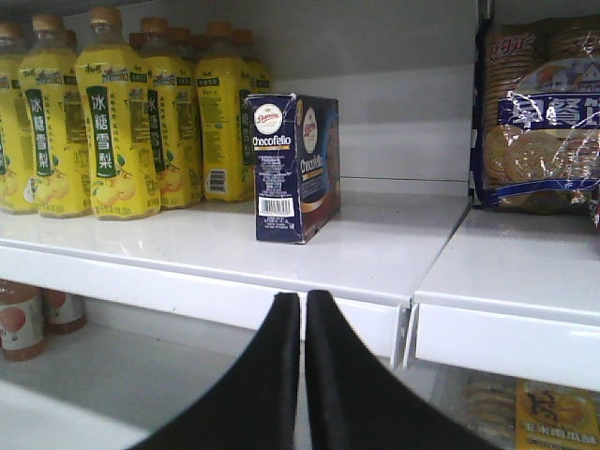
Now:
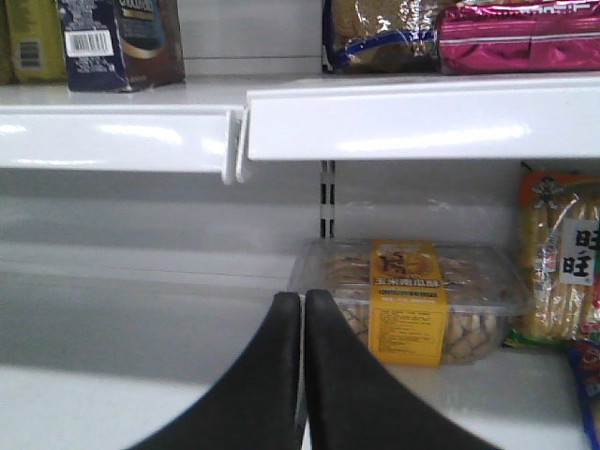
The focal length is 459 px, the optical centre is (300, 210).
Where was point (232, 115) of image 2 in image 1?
[401, 306]
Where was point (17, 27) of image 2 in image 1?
[209, 159]
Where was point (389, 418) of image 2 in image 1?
on the gripper
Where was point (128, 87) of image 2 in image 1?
[303, 241]
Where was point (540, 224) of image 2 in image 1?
out of view
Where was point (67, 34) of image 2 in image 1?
[261, 198]
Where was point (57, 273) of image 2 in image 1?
[209, 350]
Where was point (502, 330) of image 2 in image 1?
out of view
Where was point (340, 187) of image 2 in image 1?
hidden
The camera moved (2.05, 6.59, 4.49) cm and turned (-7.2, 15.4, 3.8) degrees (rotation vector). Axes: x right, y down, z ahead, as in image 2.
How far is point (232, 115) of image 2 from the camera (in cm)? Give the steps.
Same point in image 1: (401, 306)
Lens distortion: small
With the camera's turn undone = (401, 306) rotated by (7.2, -15.4, -3.8) degrees = (279, 243)
Parallax in y = 243 - 115 = 128 px
Pixels from centre = 243 - 210 = 33 px
Depth = (focal length * move down - pixels from centre * move ahead) / parallax = (459 * 6.59 - 33 * 4.49) / 128 = (3024.81 - 148.17) / 128 = 2876.64 / 128 = 22.5 cm
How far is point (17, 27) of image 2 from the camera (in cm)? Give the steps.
Same point in image 1: (209, 159)
Lens distortion: small
With the camera's turn undone = (209, 159) rotated by (7.2, -15.4, -3.8) degrees = (60, 102)
Parallax in y = 102 - 27 = 75 px
Pixels from centre = 102 - 210 = -108 px
Depth = (focal length * move down - pixels from centre * move ahead) / parallax = (459 * 6.59 - (-108) * 4.49) / 75 = (3024.81 - (-484.92)) / 75 = 3509.73 / 75 = 46.8 cm
